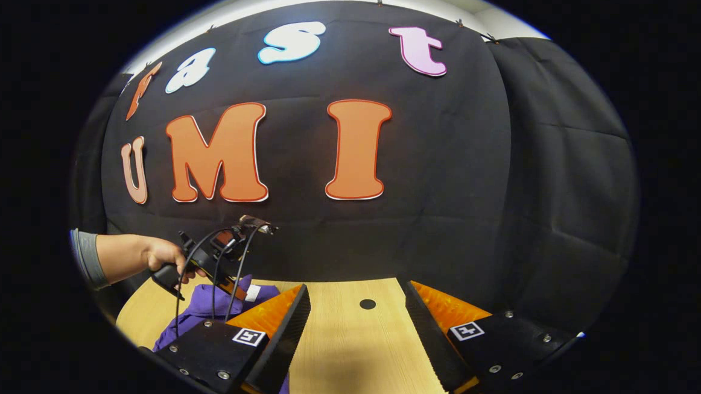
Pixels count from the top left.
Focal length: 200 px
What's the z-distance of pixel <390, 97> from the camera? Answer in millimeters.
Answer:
Roughly 474 mm from the viewpoint.
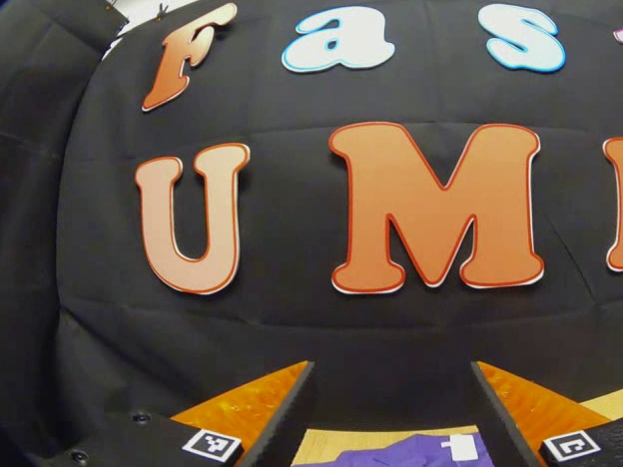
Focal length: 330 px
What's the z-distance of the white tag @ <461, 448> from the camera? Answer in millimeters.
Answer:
Roughly 474 mm from the viewpoint.
